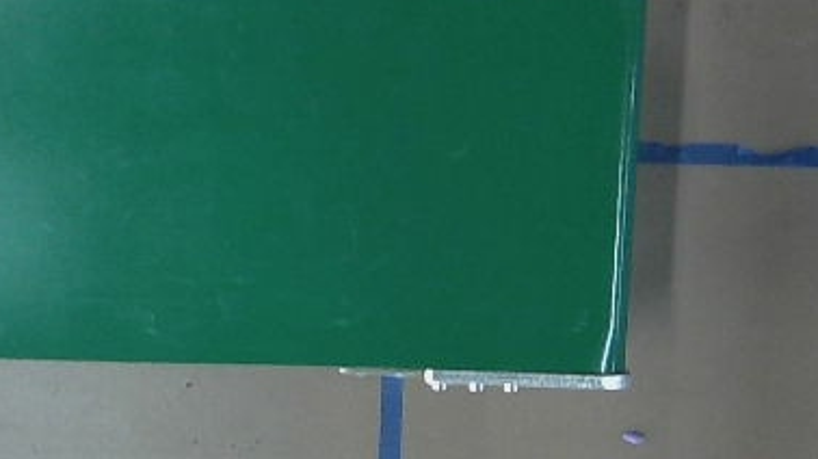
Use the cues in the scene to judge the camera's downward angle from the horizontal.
83°

